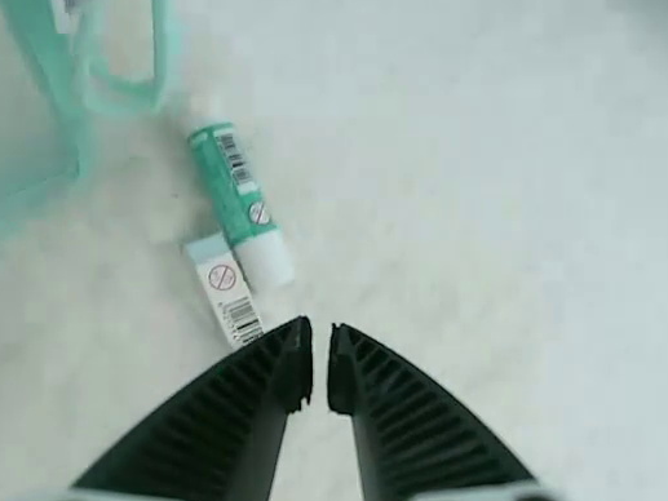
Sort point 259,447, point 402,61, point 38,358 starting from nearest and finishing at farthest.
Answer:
1. point 259,447
2. point 38,358
3. point 402,61

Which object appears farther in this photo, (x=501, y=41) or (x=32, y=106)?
(x=501, y=41)

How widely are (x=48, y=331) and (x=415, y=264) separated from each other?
0.15 metres

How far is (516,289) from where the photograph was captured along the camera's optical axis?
0.933 ft

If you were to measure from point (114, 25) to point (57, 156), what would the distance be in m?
0.06

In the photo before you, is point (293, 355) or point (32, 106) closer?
point (293, 355)

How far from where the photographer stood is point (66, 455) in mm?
222

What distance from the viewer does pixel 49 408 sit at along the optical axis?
222 mm

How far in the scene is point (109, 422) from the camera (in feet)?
0.75

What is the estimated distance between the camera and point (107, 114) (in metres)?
0.25

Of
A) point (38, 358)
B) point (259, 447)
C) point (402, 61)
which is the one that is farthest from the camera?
point (402, 61)

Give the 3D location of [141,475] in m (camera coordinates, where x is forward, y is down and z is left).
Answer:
(0.085, 0.032, 0.027)

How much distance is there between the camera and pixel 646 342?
30.0 cm

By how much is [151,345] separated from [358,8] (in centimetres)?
18.8

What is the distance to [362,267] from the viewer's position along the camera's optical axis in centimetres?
26.4

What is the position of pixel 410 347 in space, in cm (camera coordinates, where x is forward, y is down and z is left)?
(26.5, 4.4, -3.5)

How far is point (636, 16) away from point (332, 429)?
0.29 meters

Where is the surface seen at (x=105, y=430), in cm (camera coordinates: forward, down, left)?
(22.7, 6.9, 8.7)

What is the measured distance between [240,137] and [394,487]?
201 mm

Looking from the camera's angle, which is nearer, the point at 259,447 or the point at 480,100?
the point at 259,447

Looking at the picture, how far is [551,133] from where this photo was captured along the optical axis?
30.6 centimetres

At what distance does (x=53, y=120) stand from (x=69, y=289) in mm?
70

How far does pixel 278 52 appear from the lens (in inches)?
10.75
